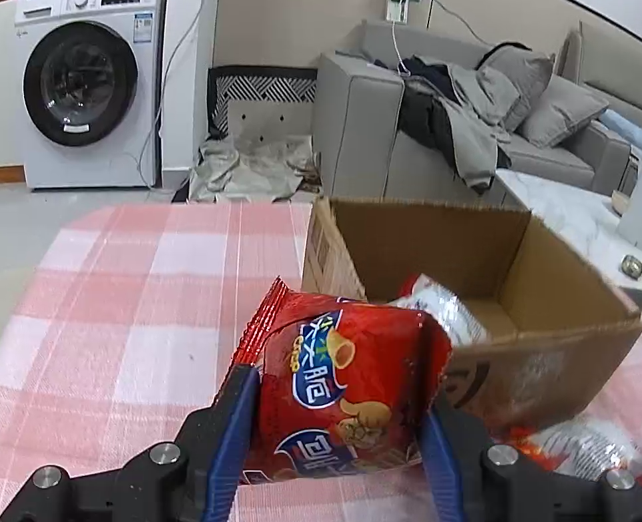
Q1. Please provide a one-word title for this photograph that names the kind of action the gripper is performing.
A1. Grasping

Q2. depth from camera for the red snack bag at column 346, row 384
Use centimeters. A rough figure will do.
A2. 10 centimetres.

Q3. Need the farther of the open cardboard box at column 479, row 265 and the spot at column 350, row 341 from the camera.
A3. The open cardboard box at column 479, row 265.

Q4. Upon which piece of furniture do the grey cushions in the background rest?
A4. The grey sofa

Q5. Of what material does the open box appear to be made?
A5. The open box appears to be made of brown cardboard.

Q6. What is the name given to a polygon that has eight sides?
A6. An octagon

